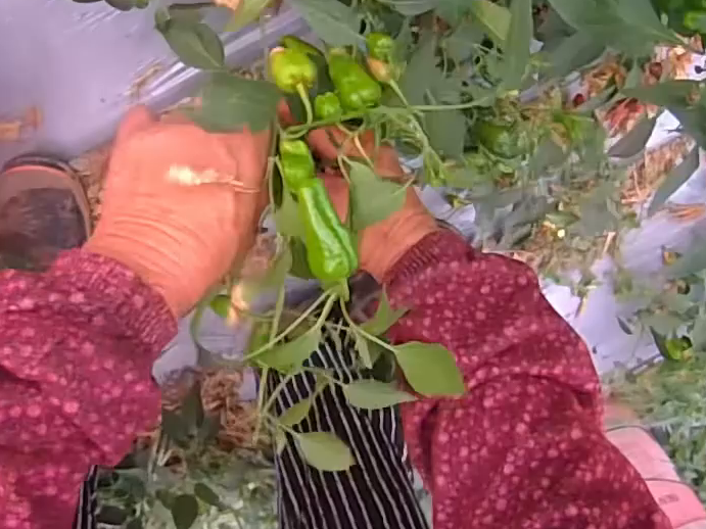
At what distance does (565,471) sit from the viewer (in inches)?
10.60

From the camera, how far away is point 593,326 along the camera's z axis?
2.622 ft

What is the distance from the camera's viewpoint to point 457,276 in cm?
32.5

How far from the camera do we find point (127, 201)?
27.3 cm

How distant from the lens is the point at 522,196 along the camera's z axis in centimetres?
64.1

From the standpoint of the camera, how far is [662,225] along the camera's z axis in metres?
0.74

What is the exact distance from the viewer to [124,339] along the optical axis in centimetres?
23.1

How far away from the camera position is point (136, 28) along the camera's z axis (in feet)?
1.48

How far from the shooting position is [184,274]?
26.8 centimetres
